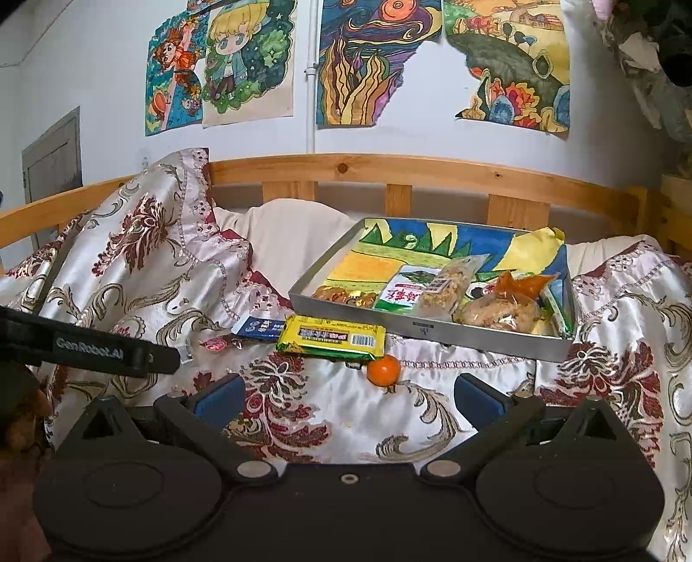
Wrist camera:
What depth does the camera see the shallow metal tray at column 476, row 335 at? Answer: approx. 0.315 m
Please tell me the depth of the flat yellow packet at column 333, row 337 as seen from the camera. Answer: approx. 0.330 m
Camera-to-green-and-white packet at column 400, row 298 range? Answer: approx. 0.405 m
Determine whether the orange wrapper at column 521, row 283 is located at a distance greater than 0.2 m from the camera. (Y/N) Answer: Y
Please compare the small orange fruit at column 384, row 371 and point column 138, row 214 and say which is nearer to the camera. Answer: the small orange fruit at column 384, row 371
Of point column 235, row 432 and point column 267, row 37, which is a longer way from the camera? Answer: point column 267, row 37
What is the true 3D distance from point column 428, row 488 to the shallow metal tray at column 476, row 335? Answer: approx. 0.289 m
